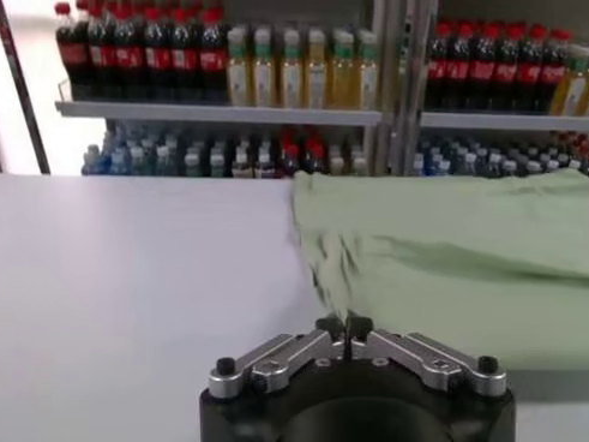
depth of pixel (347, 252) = 0.315 m
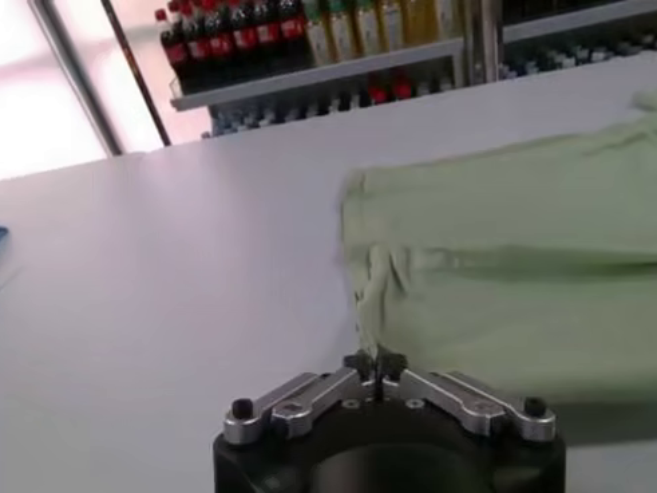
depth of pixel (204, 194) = 0.531 m
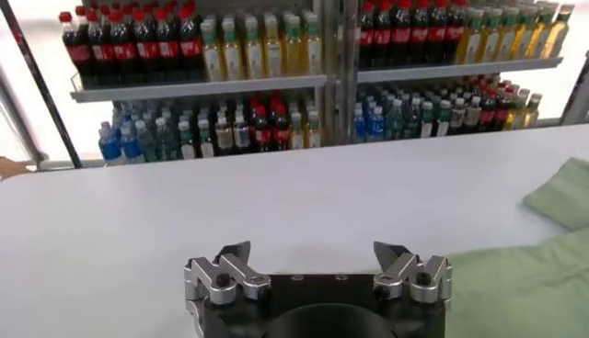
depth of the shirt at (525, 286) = 0.250 m
